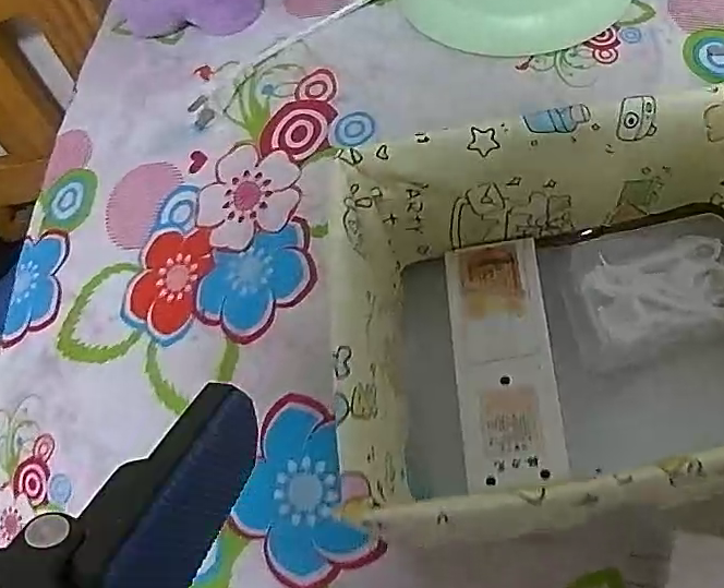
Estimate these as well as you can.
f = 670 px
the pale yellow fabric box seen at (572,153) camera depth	0.271 m.
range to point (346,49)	0.445 m.
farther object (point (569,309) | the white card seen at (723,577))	Point (569,309).
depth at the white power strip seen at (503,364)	0.289 m.
